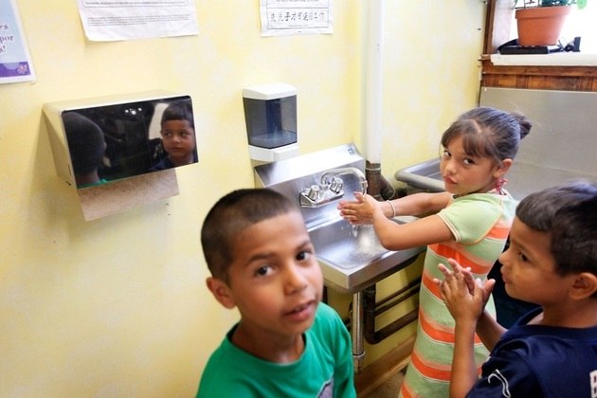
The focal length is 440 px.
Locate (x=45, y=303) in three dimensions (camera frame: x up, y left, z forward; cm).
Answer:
(-25, 59, 104)

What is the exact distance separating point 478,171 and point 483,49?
3.55ft

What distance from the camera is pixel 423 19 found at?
5.49 feet

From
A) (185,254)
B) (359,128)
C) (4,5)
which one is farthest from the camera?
(359,128)

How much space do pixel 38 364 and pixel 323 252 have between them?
0.89 meters

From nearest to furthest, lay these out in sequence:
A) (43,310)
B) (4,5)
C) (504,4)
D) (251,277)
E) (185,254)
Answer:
(251,277), (4,5), (43,310), (185,254), (504,4)

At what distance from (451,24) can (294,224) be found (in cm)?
143

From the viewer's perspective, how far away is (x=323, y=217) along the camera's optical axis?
1.55 m

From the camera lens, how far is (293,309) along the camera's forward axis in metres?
0.69

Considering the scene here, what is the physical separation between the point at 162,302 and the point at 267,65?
744 millimetres

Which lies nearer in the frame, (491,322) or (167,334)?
(491,322)

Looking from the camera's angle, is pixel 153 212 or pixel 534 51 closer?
pixel 153 212

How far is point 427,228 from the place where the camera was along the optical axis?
3.69 ft

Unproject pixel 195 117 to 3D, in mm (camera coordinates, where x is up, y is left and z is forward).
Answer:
(216, 274, 1177)

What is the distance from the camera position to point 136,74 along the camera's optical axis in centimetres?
106

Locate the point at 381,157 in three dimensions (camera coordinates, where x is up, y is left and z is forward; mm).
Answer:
(157, -316, 1687)

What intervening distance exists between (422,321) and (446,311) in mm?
91

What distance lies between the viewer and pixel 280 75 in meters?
1.34

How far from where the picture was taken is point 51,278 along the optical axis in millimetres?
1032

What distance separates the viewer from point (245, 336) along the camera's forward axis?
0.78m

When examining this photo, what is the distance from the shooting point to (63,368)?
1.10 meters

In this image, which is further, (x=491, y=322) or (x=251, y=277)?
(x=491, y=322)

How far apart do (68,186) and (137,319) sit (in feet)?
1.36
